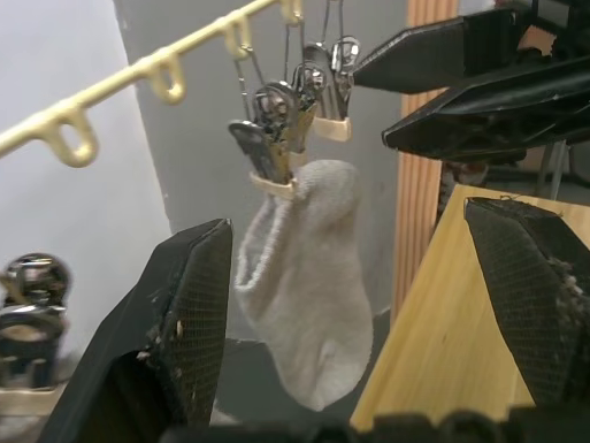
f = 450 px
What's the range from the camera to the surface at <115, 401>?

Approx. 0.064 metres.

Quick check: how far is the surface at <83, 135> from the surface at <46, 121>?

Approx. 0.016 metres.

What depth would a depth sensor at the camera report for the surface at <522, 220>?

Approx. 0.082 metres.

